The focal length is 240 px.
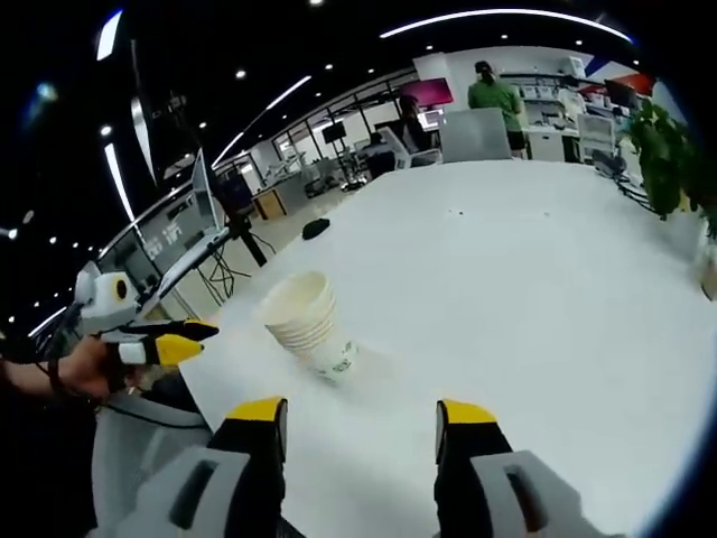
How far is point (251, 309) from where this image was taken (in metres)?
0.472

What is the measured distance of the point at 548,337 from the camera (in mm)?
192

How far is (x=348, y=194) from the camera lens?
405.7 centimetres

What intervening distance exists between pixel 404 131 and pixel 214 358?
87.21 inches

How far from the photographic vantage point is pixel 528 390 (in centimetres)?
16.3

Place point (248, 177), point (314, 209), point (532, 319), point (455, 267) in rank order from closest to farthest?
point (532, 319) → point (455, 267) → point (314, 209) → point (248, 177)

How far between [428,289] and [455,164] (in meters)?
0.847

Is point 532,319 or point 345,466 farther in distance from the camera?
point 532,319

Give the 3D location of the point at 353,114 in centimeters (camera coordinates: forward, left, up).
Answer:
(428.7, 16.4, 386.1)

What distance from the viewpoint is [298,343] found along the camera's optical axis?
0.199 meters

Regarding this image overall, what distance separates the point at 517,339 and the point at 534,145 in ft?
8.545

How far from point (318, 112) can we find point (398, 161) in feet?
12.828

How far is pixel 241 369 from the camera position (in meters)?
0.329

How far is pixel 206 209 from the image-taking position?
0.563 metres

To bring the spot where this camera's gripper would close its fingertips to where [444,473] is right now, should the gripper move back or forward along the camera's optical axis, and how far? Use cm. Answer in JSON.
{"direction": "back", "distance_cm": 6.8}

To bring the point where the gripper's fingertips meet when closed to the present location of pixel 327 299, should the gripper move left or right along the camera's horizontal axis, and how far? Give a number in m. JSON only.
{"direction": "left", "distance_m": 0.040}

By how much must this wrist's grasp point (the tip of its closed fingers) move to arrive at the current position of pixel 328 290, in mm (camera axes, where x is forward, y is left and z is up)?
(77, 39, 51)

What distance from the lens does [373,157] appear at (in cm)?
365.6

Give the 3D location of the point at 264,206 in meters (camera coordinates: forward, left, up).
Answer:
(4.726, 2.131, 1.763)

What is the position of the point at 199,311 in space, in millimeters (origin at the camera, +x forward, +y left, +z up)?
(2428, 2001, -313)

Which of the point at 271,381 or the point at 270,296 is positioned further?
the point at 271,381

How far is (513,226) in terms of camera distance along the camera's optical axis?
0.373 m

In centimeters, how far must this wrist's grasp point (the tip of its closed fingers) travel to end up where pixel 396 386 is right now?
11.5

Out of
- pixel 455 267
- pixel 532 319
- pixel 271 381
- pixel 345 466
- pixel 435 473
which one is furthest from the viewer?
pixel 455 267

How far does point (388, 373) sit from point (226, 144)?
20.912 feet

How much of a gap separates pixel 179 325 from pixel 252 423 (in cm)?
22.3

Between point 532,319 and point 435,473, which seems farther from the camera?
point 532,319
